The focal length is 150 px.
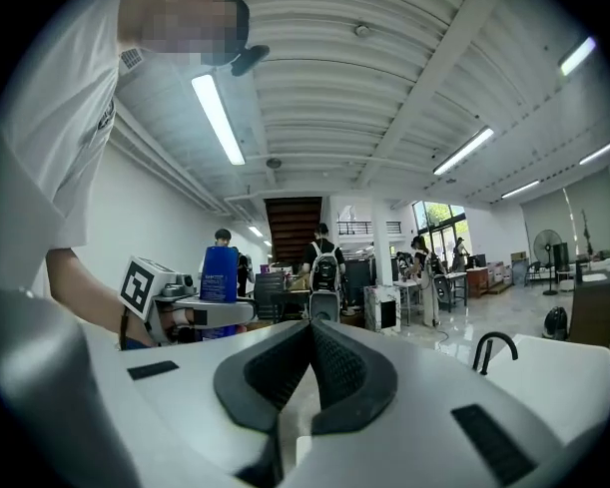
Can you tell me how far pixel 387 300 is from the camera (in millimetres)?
2051

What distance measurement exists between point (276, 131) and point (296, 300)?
2.269 m

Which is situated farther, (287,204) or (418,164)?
(287,204)

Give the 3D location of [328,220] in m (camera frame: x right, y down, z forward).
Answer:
(0.497, -0.500, 3.086)

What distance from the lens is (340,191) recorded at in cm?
278.9

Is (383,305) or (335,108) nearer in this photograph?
(335,108)

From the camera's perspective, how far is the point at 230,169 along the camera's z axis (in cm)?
230.9

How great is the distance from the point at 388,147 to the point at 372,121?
1.349 ft

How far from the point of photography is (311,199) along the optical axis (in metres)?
3.327

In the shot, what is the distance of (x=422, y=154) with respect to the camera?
6.207 feet

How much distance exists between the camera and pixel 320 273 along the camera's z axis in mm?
1581

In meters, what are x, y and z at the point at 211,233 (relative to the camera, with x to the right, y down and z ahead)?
(-2.202, -0.256, 3.235)

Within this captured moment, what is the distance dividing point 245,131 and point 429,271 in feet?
11.299

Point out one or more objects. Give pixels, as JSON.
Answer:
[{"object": "black faucet", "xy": [488, 353]}, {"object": "blue bottle", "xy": [220, 274]}]

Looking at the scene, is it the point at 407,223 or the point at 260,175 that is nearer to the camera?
the point at 260,175

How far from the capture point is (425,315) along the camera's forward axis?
2.093 m

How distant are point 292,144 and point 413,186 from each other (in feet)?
9.518

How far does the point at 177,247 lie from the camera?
7.059 feet
